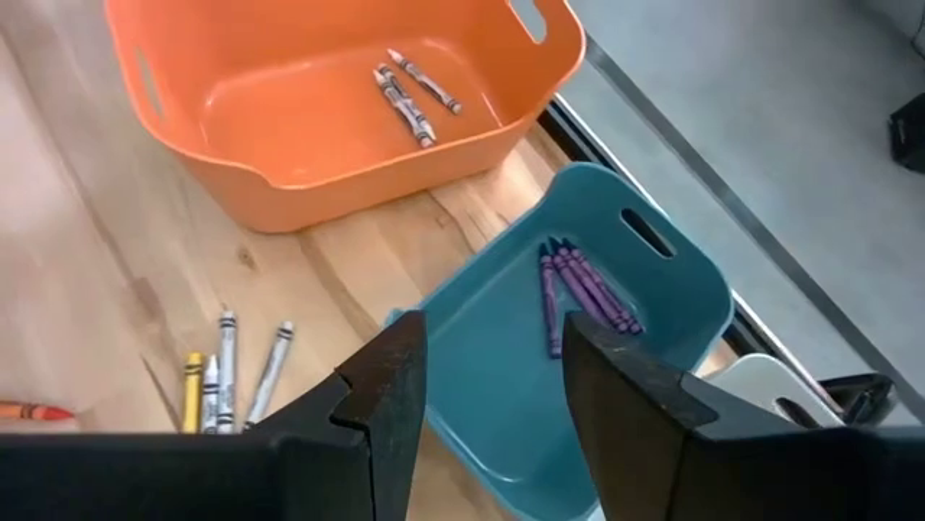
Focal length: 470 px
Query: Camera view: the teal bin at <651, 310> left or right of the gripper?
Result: right
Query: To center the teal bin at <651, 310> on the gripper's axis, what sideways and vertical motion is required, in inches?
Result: right: 5.3 inches / down: 4.2 inches
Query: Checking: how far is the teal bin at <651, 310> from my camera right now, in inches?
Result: 14.0 inches
